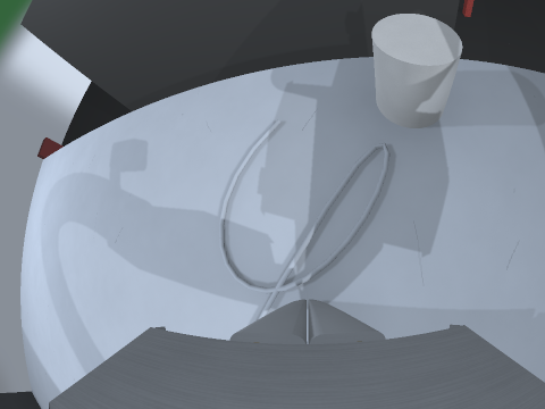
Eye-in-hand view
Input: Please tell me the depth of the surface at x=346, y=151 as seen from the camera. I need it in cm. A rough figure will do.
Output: Approximately 17 centimetres.
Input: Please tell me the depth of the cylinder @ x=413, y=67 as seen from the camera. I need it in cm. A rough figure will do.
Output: Approximately 10 centimetres.
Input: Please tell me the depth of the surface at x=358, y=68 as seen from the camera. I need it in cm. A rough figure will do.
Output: Approximately 19 centimetres.
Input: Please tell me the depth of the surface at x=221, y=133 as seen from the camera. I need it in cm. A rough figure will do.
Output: Approximately 22 centimetres.
